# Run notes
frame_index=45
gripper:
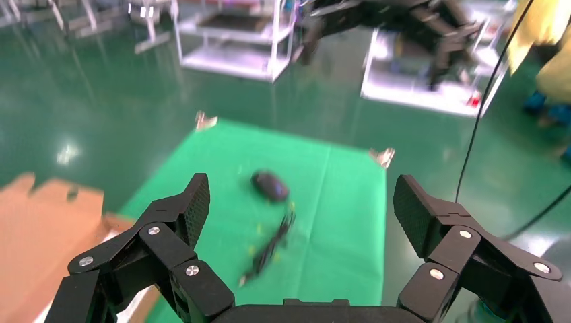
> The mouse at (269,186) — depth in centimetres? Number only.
69.0
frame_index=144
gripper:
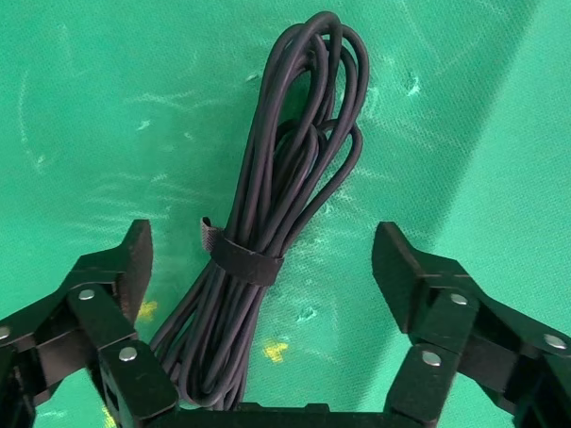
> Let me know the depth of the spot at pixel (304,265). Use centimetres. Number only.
18.1
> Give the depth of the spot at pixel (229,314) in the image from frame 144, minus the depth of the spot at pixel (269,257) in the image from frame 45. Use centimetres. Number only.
-42.4
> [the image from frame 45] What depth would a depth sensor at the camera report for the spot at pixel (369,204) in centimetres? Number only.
69.9
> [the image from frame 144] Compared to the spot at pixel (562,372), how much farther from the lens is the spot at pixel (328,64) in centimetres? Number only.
5.5
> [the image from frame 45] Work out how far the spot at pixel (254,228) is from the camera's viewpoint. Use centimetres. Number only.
62.8
